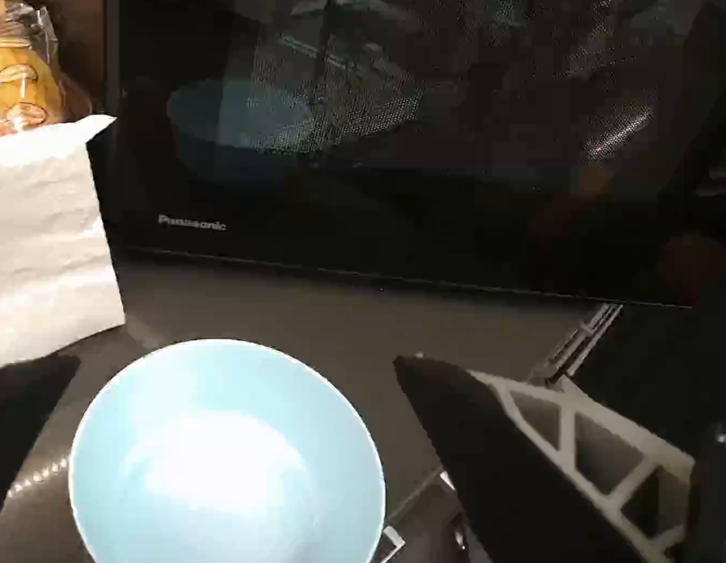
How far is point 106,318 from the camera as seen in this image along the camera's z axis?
26.4 cm

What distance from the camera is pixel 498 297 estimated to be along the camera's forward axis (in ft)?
1.30

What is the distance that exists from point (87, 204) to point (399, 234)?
0.611 feet

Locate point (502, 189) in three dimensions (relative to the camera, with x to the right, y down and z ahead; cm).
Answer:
(8.2, -5.2, 31.8)

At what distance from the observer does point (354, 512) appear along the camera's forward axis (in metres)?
0.21

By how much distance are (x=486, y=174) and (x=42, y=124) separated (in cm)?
24.4

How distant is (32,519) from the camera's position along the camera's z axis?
0.644ft

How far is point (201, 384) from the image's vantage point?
0.773ft

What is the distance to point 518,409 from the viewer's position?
91 mm

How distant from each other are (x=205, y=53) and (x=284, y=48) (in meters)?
0.04

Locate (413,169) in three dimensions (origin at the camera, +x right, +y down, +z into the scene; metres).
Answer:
(0.030, -0.062, 0.304)

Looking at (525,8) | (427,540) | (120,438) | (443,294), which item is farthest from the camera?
(427,540)

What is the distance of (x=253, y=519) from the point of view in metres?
0.23

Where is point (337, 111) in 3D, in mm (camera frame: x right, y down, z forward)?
(-10, -88, 273)

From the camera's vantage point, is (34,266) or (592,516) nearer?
(592,516)

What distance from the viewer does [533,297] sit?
1.335ft

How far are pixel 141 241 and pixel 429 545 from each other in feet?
3.40

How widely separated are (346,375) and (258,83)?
0.17 m

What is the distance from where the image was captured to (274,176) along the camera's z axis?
0.29 meters

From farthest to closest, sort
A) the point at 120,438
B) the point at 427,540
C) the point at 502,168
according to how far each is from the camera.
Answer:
the point at 427,540, the point at 502,168, the point at 120,438

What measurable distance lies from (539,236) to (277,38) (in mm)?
206

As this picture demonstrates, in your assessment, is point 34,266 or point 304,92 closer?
point 34,266

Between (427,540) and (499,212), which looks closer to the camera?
(499,212)
